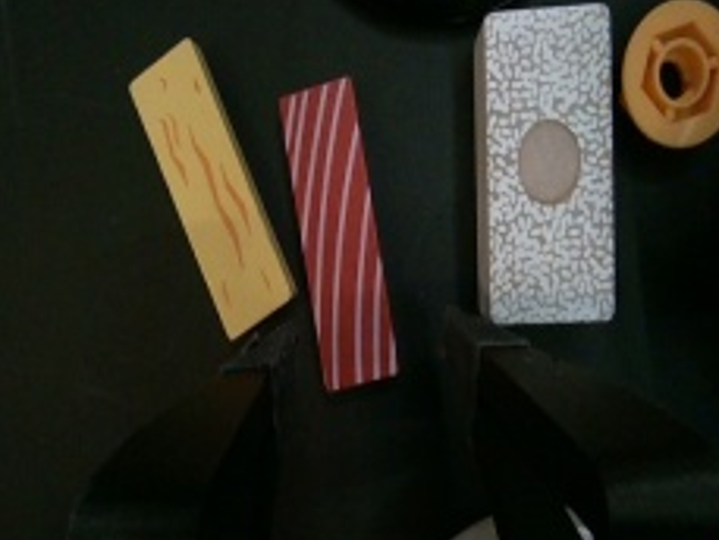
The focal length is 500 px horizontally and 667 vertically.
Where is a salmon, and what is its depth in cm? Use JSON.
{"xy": [337, 230], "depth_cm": 14.9}
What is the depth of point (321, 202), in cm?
14.9
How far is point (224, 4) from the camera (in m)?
0.161
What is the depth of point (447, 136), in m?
0.156
